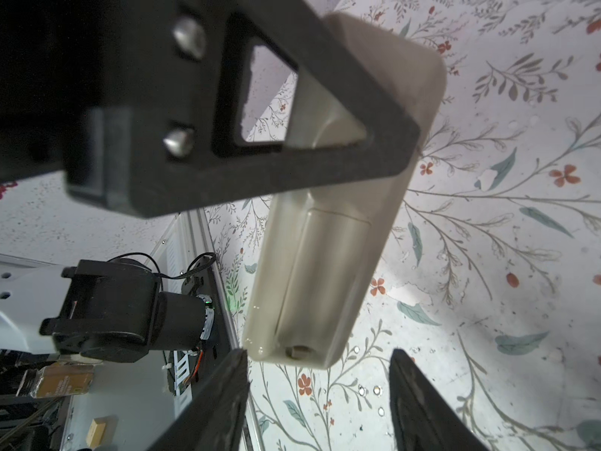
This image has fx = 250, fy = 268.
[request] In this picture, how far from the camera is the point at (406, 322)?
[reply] 18.3 cm
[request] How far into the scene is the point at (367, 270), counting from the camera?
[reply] 9.9 cm
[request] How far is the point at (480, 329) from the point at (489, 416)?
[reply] 4.3 cm
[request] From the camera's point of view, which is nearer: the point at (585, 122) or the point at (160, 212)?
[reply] the point at (160, 212)
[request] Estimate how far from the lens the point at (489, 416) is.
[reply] 13.7 cm
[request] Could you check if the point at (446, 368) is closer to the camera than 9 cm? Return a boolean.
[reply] false
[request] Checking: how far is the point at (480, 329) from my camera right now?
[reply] 15.1 cm
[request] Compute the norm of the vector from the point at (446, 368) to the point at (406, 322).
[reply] 3.5 cm
